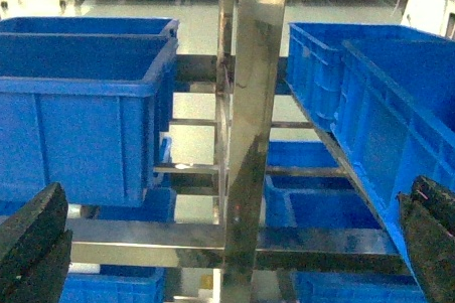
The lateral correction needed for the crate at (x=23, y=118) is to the left.
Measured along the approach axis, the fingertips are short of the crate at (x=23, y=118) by 13.4 inches.
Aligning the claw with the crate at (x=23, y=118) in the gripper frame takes 8.8 inches to the left and 7.5 inches down.
